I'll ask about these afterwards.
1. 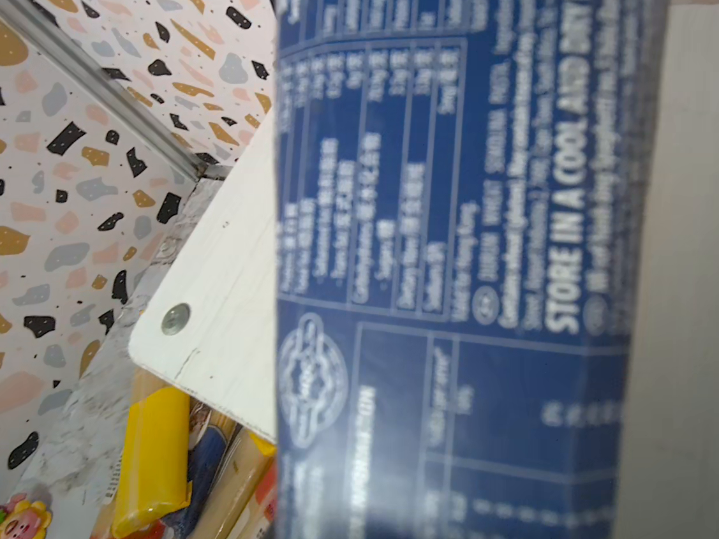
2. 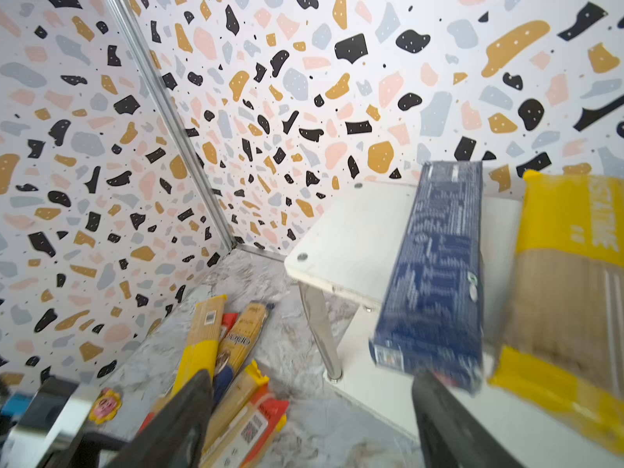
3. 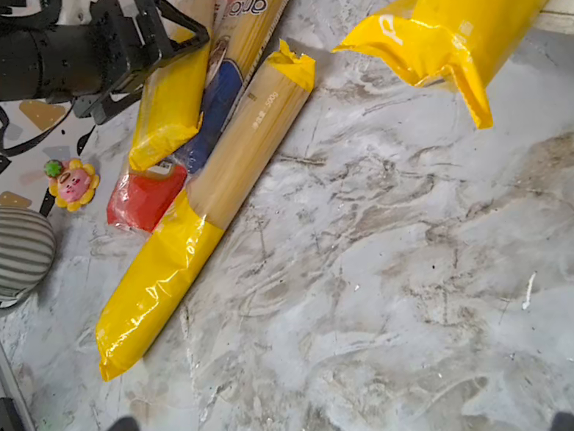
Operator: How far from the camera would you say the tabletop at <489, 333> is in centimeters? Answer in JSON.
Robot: {"value_cm": 26.0}
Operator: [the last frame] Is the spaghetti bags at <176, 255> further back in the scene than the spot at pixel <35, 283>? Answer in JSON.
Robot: {"value": false}
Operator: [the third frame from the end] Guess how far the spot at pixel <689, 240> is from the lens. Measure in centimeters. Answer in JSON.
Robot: {"value_cm": 11.7}
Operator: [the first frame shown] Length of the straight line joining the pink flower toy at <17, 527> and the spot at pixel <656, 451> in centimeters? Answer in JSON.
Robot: {"value_cm": 73.9}
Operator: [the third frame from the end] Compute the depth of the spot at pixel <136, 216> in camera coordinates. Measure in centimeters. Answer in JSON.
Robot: {"value_cm": 80.8}
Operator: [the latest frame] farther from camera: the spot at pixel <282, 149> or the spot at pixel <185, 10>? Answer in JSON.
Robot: {"value": "spot at pixel <185, 10>"}
